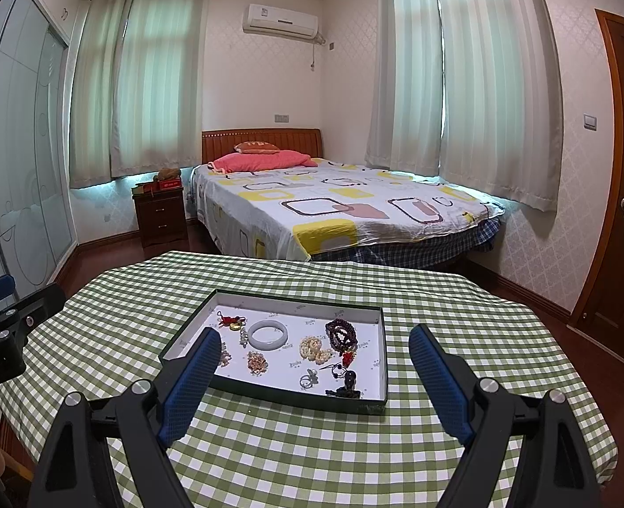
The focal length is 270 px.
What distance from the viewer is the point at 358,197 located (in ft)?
3.912

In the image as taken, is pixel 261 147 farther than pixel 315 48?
No

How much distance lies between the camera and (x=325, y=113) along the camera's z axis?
2.812 metres

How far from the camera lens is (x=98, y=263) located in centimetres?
177.1

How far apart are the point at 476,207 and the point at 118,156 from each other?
278.0cm

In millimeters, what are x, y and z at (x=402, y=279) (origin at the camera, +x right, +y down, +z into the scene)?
(235, 64, 676)

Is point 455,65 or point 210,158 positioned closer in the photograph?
point 455,65

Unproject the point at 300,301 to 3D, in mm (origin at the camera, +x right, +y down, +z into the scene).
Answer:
(-22, 88, 499)

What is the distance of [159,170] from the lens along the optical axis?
215.3 centimetres

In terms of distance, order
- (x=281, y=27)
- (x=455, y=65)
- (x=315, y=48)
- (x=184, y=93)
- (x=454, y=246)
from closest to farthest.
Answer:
(x=454, y=246), (x=455, y=65), (x=184, y=93), (x=281, y=27), (x=315, y=48)

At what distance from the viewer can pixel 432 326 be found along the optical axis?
18.60 inches

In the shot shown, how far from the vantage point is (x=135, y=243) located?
215.7cm

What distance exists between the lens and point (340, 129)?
2.684 m

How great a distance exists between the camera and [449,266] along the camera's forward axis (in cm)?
139.3

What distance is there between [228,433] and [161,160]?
8.292ft

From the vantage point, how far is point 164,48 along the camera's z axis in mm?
1702

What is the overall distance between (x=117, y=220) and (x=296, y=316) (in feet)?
8.282

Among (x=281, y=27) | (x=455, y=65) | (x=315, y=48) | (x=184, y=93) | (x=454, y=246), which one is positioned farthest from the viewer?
(x=315, y=48)

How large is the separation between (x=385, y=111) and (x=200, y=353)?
7.736 feet

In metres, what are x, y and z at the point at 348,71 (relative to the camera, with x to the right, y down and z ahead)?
(0.379, -1.893, 2.333)

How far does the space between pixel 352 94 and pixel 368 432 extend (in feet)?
9.252

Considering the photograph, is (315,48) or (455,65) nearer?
(455,65)

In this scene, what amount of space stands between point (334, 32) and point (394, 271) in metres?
3.028
